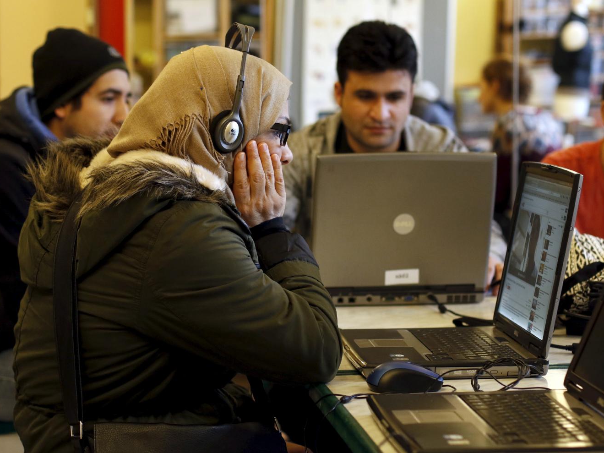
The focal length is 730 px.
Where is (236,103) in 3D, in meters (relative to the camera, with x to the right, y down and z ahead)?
(-0.11, -0.21, 1.24)

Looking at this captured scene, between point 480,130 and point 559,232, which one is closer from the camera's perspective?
point 559,232

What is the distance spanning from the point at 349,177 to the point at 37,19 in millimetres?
3140

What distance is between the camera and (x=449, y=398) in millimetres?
1095

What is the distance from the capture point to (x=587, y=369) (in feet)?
3.56

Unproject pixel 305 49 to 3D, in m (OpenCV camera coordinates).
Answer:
(0.02, -1.13, 4.63)

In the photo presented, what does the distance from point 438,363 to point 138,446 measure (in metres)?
0.53

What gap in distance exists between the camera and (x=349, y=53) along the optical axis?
229 centimetres

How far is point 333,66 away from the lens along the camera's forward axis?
467 cm

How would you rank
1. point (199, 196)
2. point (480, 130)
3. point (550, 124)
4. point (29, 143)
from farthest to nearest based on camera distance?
point (480, 130), point (550, 124), point (29, 143), point (199, 196)

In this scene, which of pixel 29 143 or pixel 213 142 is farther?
pixel 29 143

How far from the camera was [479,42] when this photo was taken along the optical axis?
694 centimetres

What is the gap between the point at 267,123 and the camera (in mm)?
1338

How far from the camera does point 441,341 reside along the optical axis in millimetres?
1397

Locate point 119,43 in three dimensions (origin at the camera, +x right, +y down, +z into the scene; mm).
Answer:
(-1087, -1093, 4316)

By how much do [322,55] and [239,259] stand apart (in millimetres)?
3694

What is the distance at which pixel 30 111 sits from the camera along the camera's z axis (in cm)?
228

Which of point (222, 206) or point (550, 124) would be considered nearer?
point (222, 206)

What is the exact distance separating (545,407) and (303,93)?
3789mm

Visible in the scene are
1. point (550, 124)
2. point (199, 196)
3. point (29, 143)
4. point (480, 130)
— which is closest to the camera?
point (199, 196)

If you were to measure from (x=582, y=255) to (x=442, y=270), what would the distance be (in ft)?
1.08

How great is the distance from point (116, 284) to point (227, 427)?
0.30 m

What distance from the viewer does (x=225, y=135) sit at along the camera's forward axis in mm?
1247
